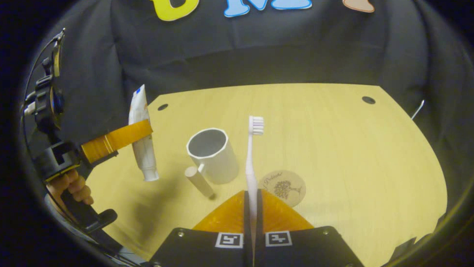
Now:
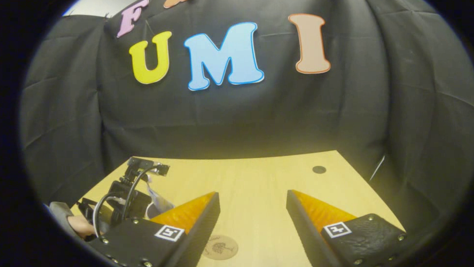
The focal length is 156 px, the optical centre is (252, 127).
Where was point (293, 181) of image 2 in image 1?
[346, 107]
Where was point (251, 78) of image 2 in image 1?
[298, 4]
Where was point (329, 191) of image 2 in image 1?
[382, 121]
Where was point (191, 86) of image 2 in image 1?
[228, 13]
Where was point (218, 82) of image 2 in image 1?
[260, 7]
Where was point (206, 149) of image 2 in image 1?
[245, 77]
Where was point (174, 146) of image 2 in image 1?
[208, 77]
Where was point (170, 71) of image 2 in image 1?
[201, 5]
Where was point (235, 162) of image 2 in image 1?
[281, 88]
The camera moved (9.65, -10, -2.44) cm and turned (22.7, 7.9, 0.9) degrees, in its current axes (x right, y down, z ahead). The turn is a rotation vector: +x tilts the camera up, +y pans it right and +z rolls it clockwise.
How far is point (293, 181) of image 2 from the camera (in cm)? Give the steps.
In image 1: (346, 107)
Lens distortion: too large to triangulate
Estimated depth ≈ 47.0 cm
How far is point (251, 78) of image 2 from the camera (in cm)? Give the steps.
In image 1: (298, 4)
Lens distortion: too large to triangulate
Estimated depth ≈ 60.1 cm
